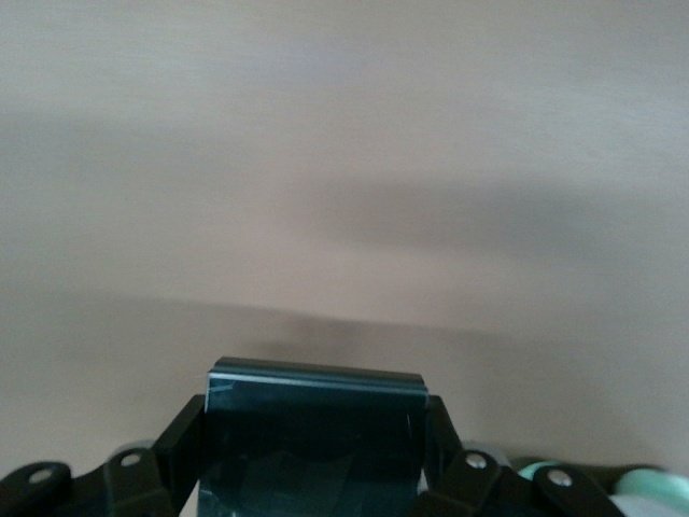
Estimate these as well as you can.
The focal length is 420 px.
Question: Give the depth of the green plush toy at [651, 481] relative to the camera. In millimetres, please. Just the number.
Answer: 231

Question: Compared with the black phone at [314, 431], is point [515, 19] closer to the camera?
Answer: No.

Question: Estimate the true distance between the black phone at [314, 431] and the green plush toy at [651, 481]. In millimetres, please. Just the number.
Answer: 219

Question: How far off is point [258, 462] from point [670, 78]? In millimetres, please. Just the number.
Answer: 219

